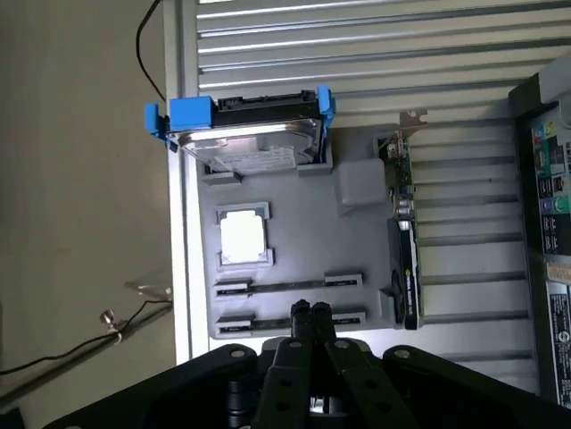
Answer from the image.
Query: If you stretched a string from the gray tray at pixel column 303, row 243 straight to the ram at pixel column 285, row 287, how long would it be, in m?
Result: approx. 0.047 m
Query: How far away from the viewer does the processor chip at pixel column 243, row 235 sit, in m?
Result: approx. 0.348 m
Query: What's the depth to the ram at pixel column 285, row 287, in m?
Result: approx. 0.350 m
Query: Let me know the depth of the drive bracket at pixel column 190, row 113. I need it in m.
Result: approx. 0.215 m
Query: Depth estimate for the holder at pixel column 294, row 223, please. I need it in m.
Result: approx. 0.358 m
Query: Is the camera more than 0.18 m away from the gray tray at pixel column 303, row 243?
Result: yes
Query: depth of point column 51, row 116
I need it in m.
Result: approx. 1.335 m
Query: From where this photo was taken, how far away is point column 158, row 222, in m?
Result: approx. 1.272 m
